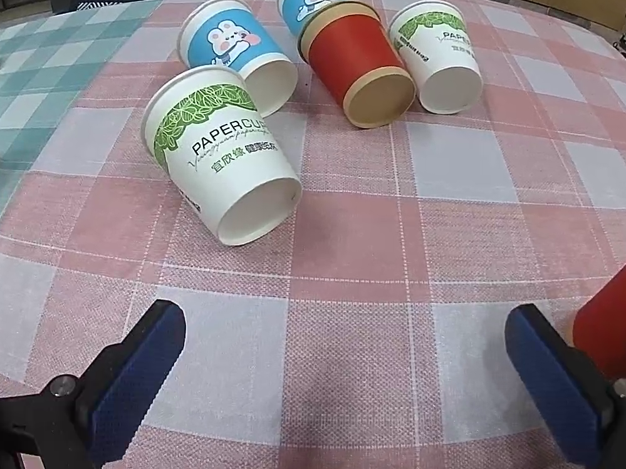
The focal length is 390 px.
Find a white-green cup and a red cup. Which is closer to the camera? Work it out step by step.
White-green cup: at (224, 157), depth ≈ 20.5 cm
Red cup: at (361, 69), depth ≈ 28.6 cm
Depths: 20.5 < 28.6
Answer: white-green cup
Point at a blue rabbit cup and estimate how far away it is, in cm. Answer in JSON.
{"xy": [236, 57], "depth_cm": 28.0}
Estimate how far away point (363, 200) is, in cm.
27.7
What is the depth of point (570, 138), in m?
0.355
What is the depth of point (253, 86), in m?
0.288
